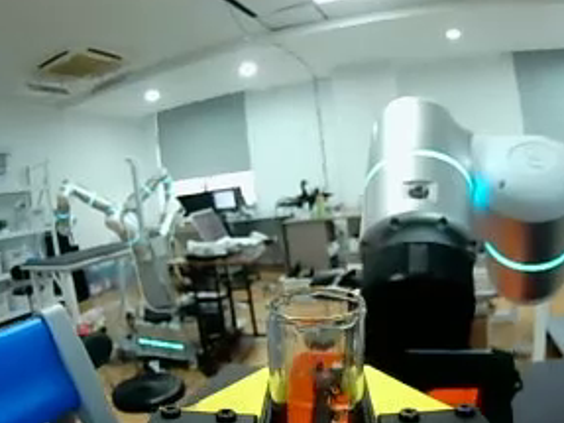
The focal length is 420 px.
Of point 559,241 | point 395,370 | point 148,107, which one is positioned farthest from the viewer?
point 148,107

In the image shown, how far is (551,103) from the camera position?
4.408 metres

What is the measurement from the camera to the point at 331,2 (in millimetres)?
3284

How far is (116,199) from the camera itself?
5.618 meters

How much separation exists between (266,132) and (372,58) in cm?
179.6

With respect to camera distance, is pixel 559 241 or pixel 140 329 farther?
pixel 140 329

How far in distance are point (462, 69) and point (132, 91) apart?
4126 mm

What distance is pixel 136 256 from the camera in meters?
2.809

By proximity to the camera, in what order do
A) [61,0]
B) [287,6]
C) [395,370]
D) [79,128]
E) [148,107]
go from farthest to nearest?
1. [148,107]
2. [79,128]
3. [287,6]
4. [61,0]
5. [395,370]

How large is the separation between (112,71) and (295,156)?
2.633 metres

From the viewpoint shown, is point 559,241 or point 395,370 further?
point 559,241

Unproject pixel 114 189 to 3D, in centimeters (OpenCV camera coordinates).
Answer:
(-238.4, -30.8, 562.4)

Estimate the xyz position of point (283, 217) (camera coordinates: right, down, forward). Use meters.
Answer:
(0.022, 0.065, 4.536)

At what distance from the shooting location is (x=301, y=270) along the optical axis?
4027 mm

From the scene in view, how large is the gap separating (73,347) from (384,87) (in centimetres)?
520.3

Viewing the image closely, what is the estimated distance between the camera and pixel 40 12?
8.224ft

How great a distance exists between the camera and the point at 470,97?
4.748 meters

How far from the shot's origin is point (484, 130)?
473.4 cm

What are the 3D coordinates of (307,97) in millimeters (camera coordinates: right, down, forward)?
(333, -1536, 5482)

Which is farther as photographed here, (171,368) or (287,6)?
(287,6)

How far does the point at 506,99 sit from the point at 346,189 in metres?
2.390

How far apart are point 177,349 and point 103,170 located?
148.08 inches

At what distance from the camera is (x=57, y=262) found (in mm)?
2897
